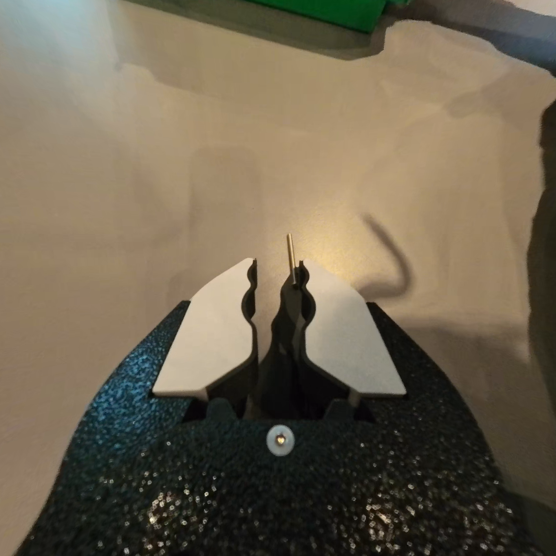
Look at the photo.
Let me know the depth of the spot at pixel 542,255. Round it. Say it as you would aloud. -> seventeen centimetres
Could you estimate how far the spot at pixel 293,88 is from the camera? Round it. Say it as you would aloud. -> nineteen centimetres
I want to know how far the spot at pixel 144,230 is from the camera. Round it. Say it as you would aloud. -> fifteen centimetres
